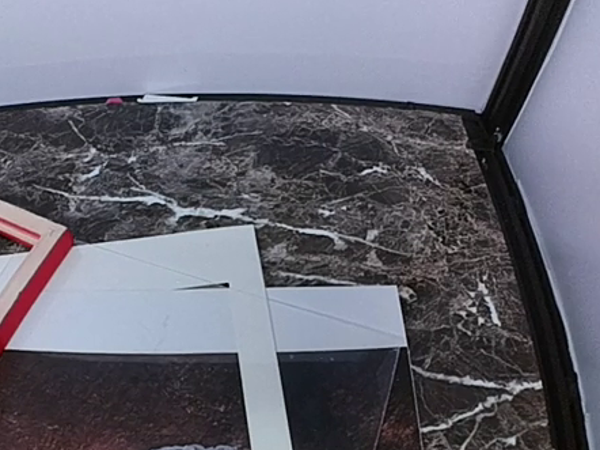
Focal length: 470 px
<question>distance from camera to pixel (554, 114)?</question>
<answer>~42.3 cm</answer>
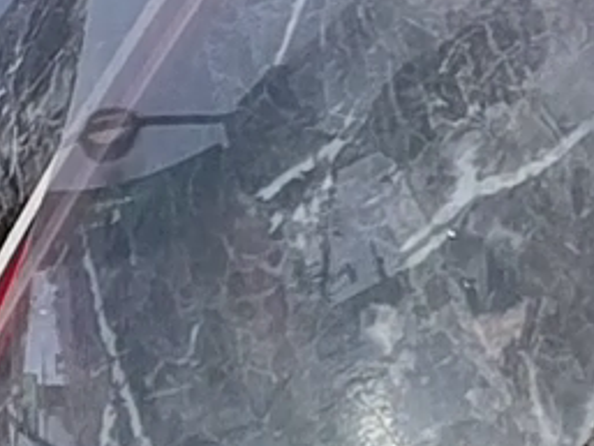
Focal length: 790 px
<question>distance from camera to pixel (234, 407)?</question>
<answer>~23.7 cm</answer>
